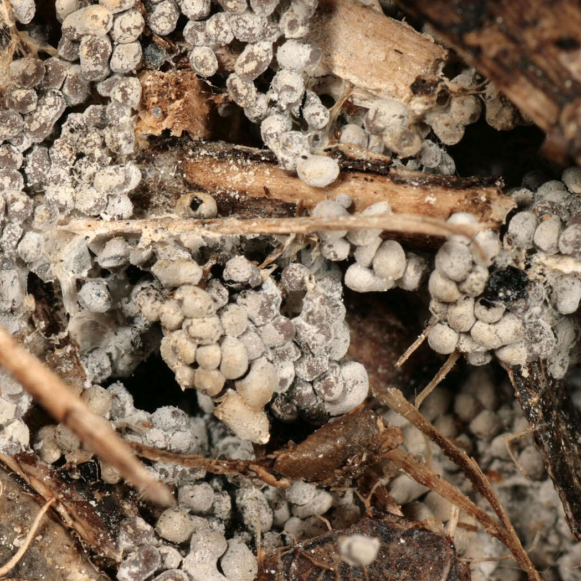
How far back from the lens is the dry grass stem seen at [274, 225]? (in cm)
3.4 centimeters.
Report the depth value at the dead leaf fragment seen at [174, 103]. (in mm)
36 millimeters.
